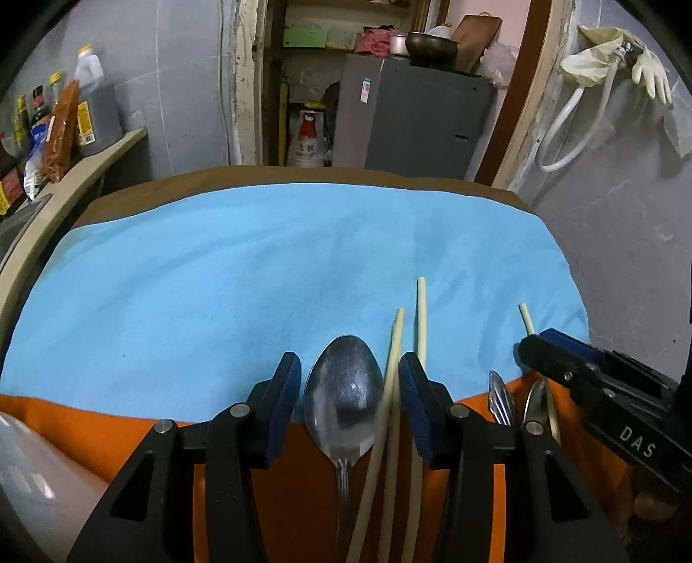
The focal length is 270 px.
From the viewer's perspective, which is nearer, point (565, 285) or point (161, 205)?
point (161, 205)

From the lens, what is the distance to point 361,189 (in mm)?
176

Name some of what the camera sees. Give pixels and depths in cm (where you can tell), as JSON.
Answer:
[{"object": "hose", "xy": [553, 130]}, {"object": "blue cloth", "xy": [259, 269], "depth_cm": 13.4}, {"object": "pale chopstick", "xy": [392, 368], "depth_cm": 12.2}, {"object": "metal spoon", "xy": [343, 398], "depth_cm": 10.4}, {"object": "pale container", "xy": [34, 467]}]

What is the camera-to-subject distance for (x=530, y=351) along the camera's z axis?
0.419 feet

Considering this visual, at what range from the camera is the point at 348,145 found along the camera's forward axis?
105.1 cm

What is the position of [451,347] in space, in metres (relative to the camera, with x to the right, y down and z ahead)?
(0.057, 0.030, 0.136)

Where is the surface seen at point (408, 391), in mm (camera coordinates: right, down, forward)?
(24, 39, 99)

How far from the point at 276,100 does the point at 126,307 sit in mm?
1394

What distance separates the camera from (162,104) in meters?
0.335

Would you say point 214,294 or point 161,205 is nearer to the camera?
point 214,294

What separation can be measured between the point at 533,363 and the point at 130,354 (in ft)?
0.722

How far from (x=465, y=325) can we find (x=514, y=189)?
0.741 m

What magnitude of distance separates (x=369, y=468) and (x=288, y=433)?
0.125 ft

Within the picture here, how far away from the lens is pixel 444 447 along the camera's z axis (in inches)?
2.59

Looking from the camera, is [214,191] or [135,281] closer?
[135,281]

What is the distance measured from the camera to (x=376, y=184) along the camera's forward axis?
184mm

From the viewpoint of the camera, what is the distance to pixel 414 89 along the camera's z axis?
27.08 inches

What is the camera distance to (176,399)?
0.311ft
